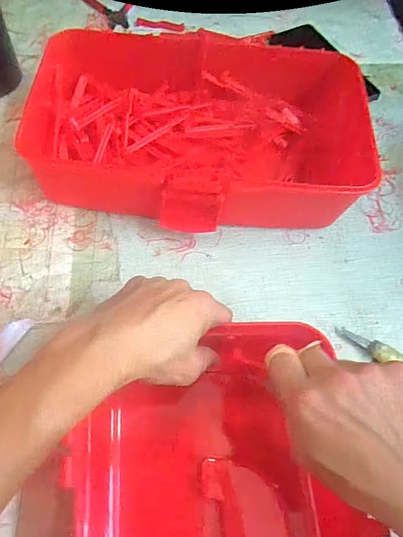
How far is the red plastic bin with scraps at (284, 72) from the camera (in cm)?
44.1
